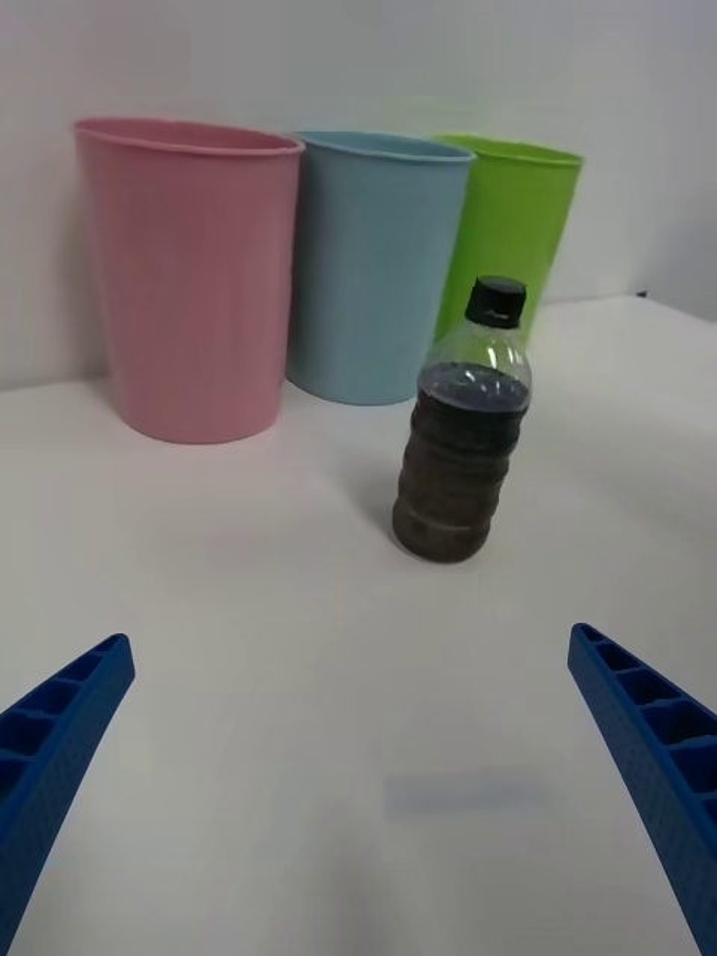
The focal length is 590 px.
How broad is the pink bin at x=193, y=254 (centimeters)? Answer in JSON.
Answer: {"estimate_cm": 14.4}
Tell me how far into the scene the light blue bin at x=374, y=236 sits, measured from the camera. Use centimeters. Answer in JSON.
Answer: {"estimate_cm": 48.6}
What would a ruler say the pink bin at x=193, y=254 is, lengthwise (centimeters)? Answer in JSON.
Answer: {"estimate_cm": 26.4}
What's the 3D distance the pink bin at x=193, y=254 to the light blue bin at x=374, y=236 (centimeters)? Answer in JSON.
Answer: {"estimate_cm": 15.8}
